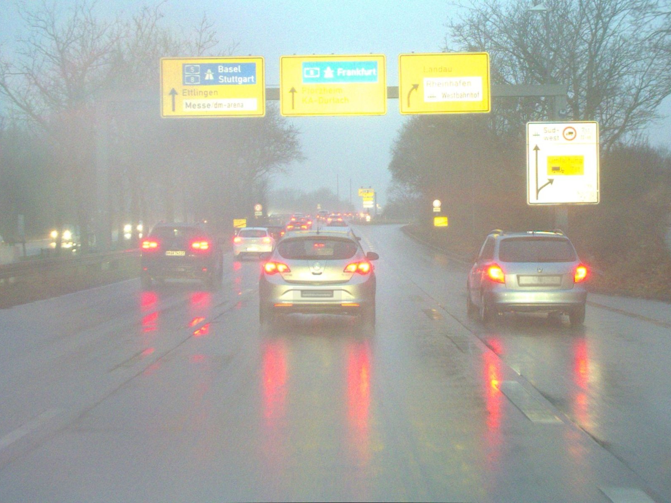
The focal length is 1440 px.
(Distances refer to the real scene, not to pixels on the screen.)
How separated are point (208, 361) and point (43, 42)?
1165cm

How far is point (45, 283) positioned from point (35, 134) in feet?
34.9

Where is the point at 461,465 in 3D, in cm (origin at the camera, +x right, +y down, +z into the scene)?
(417, 701, 4747)

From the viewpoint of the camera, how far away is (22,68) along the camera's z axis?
46409mm

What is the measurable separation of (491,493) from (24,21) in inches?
846

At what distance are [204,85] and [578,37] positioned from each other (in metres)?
12.4

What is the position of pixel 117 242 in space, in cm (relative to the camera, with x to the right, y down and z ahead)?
(-718, -30, 4734)

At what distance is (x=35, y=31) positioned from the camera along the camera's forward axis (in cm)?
4633

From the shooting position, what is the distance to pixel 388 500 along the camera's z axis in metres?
47.3

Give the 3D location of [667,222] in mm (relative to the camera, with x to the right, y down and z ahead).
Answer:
(10861, -952, 46935)

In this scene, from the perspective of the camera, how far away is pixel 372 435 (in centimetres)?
4753

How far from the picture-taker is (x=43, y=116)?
46667 millimetres

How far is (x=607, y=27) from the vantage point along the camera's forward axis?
46.8 metres

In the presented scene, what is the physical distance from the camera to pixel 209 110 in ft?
155

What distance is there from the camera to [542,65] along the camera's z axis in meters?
47.2

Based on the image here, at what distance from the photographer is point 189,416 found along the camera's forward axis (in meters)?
47.3

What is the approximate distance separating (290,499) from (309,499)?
0.60m

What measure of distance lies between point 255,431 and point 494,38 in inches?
593
